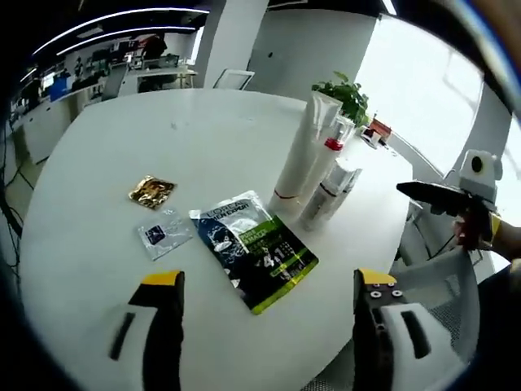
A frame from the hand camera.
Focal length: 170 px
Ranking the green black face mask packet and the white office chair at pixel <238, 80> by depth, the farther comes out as the white office chair.
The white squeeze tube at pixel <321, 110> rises 18 centimeters from the table.
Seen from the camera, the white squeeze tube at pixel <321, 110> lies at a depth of 18 centimeters.
